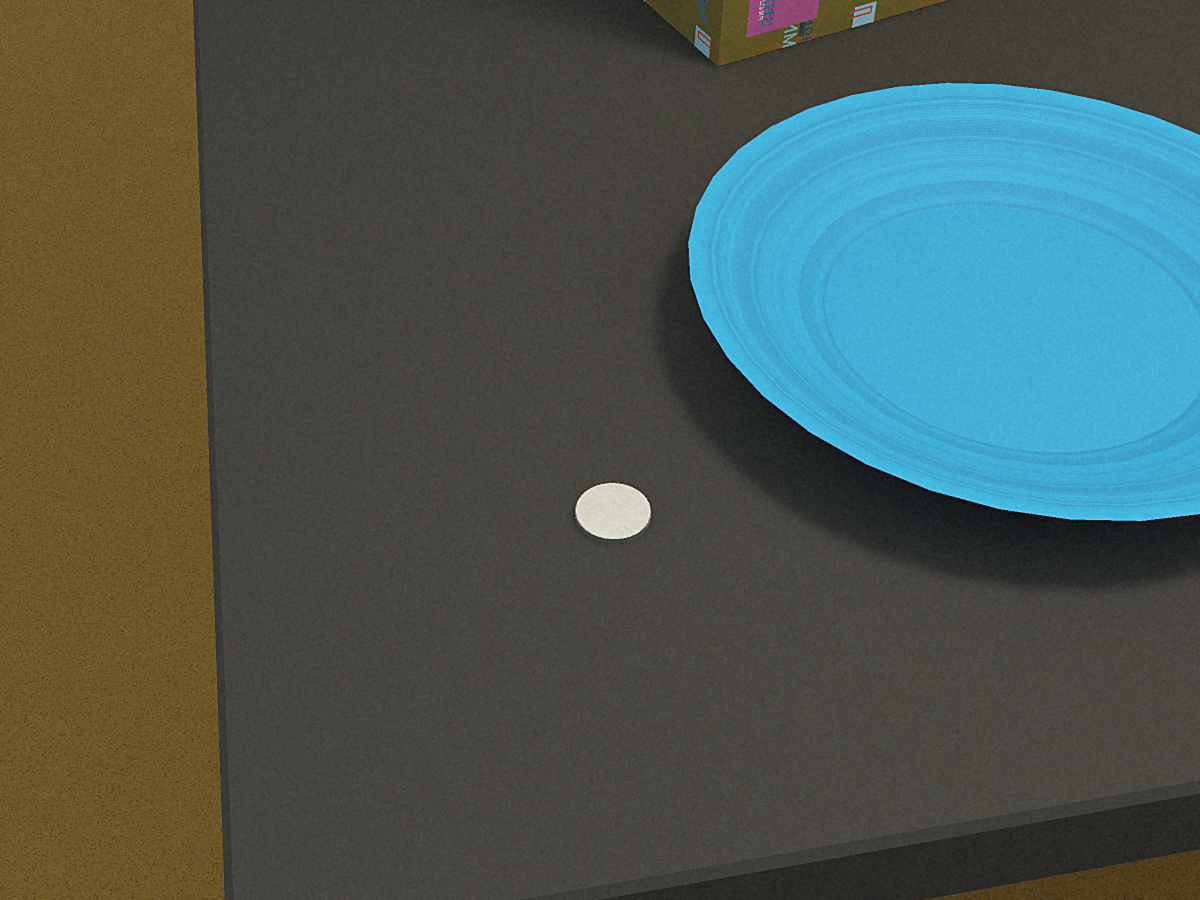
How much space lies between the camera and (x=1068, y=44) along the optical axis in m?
0.55

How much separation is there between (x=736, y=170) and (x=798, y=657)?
0.534ft

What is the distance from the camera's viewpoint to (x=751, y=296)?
420 millimetres

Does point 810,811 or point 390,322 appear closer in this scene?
point 810,811

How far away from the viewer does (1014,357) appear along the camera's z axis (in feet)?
1.38

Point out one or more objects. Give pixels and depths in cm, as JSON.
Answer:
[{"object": "plate", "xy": [972, 292], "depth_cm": 44.0}]

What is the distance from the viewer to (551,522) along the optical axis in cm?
37.9

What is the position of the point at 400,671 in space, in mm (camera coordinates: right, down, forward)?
(-45, 50, 346)

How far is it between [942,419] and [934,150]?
0.370ft

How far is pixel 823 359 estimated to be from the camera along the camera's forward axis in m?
0.41

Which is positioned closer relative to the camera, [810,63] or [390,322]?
[390,322]

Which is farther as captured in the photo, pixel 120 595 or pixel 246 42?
pixel 120 595

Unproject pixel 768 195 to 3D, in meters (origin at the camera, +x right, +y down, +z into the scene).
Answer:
(0.050, -0.075, 0.450)

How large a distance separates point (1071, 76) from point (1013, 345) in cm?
15.5

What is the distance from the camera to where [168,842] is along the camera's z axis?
1.24 metres

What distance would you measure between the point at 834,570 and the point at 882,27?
26.1cm

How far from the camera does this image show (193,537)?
57.94 inches

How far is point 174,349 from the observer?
1.66 m
